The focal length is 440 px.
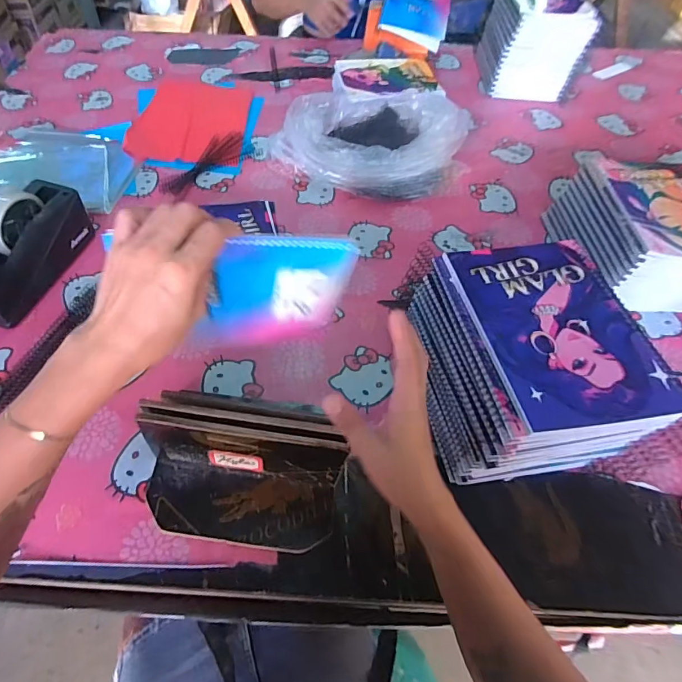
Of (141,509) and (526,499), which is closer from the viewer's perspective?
(141,509)

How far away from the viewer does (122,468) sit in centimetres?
47.8

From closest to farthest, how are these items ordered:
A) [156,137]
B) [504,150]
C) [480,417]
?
[480,417], [156,137], [504,150]

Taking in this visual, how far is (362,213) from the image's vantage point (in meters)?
0.75

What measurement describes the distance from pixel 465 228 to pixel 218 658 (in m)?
0.72

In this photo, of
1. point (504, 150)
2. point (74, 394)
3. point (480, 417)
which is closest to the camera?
point (74, 394)

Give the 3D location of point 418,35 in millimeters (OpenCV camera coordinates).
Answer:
(170, -693, 981)

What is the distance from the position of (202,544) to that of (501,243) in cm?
62.9

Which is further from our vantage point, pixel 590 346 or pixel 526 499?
pixel 526 499

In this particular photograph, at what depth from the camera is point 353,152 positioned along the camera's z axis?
723 millimetres

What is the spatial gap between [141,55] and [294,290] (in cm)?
98.6

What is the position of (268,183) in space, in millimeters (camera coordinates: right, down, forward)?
(-135, -289, 776)

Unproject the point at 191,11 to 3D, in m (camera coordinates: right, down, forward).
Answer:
(-0.716, -1.585, 1.923)

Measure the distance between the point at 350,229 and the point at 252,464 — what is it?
42.9cm

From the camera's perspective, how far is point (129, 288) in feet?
0.96

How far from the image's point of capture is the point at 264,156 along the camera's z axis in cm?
80.3

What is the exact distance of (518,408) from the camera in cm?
39.8

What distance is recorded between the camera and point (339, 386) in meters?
0.57

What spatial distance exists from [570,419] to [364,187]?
512 millimetres

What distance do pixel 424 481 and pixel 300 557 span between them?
17.4cm

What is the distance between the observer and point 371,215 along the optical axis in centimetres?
75.3

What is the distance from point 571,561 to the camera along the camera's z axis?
508 millimetres

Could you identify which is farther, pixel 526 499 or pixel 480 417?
pixel 526 499
